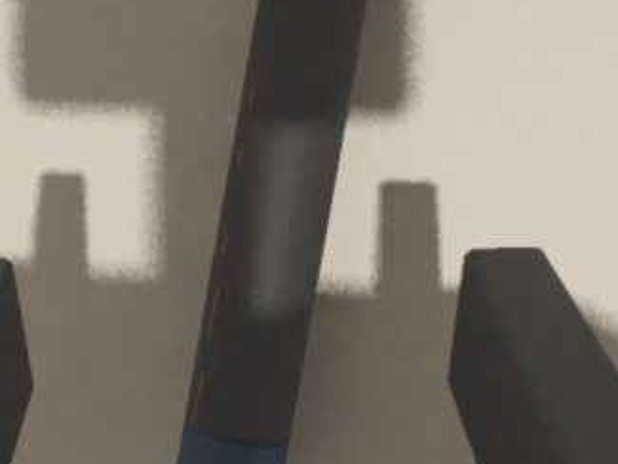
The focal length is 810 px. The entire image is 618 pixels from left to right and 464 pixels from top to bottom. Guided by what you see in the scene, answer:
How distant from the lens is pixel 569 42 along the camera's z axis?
118mm

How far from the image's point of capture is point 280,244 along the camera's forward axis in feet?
0.364

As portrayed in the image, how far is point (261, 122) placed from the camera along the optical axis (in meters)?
0.111

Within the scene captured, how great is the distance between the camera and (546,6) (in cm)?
11.8

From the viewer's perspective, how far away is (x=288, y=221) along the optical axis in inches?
4.37

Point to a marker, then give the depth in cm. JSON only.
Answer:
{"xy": [286, 147], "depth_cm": 11.0}

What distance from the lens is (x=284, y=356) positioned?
0.114 metres
